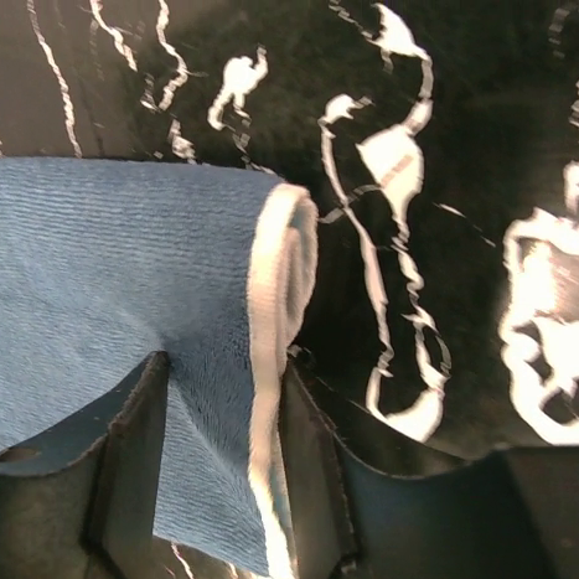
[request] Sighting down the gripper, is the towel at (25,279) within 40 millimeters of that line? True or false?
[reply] False
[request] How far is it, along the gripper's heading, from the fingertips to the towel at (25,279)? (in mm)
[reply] 28
